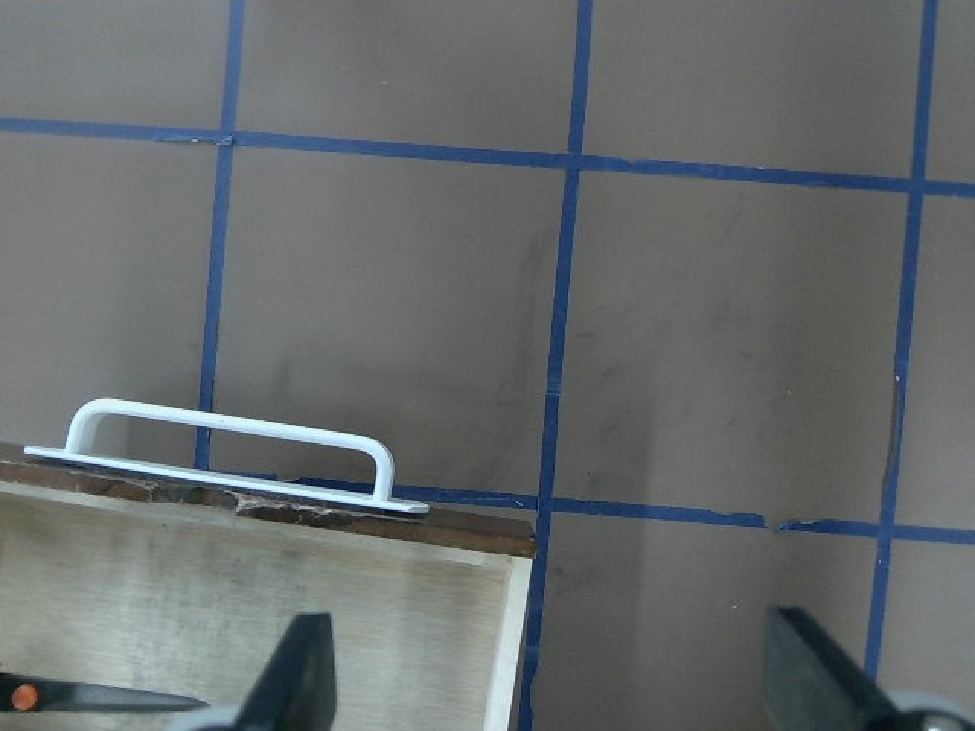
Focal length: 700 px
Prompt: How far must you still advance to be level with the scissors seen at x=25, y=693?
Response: Approx. 12.7 centimeters.

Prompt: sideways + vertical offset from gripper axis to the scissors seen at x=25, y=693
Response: Move 20.8 centimeters left and 9.1 centimeters down.

